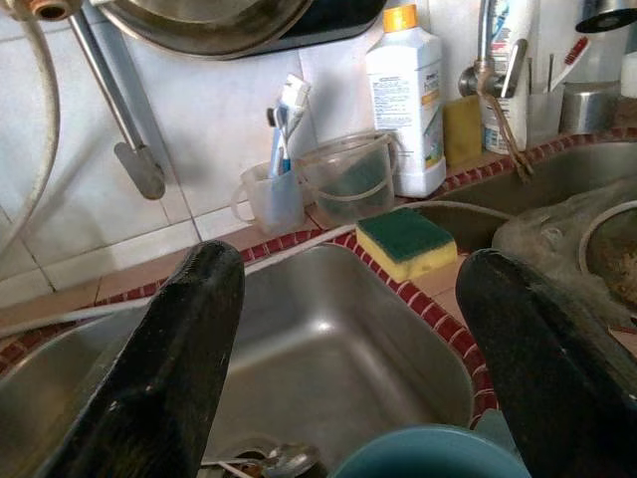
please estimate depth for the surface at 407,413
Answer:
It's 41.4 centimeters away.
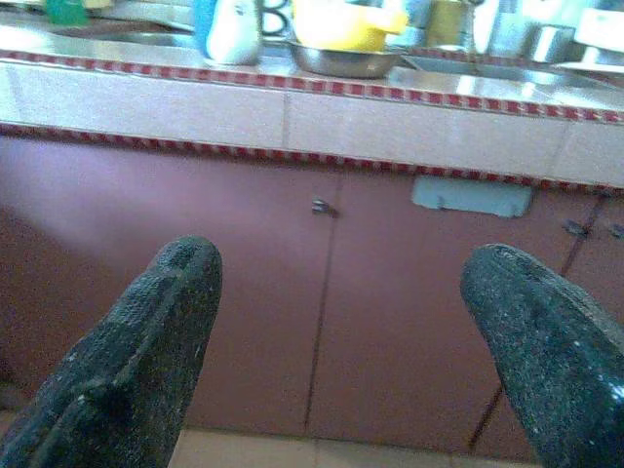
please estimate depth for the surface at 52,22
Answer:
It's 65.5 centimeters away.
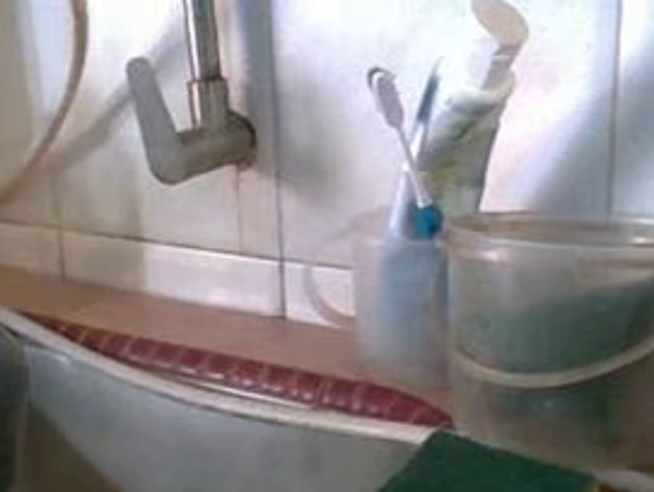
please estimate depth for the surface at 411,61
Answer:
It's 50.3 centimeters away.
